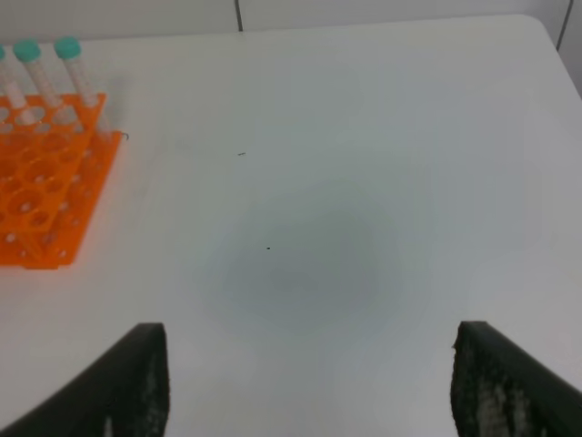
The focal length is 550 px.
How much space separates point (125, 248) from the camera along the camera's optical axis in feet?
1.543

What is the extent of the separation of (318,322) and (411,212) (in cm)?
13.2

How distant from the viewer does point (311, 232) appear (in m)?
0.468

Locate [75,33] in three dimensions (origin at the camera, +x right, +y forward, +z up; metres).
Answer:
(-0.270, 0.696, 0.232)

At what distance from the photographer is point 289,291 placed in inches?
16.95

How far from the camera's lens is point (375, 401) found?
0.371m

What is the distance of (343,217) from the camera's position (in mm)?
476

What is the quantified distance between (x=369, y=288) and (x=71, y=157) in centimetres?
27.5

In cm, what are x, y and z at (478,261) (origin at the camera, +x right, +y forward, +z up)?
(14.5, 43.7, -3.3)

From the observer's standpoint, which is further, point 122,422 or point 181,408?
point 181,408

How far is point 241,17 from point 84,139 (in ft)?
0.906

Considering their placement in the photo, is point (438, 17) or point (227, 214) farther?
point (438, 17)

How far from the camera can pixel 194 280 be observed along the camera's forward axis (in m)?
0.444

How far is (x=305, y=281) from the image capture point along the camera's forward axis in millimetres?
436

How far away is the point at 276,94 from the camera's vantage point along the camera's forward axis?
0.595 metres

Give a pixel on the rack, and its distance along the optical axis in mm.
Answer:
[45,201], 439 mm

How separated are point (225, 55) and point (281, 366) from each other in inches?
15.67

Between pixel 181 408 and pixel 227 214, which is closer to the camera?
pixel 181 408
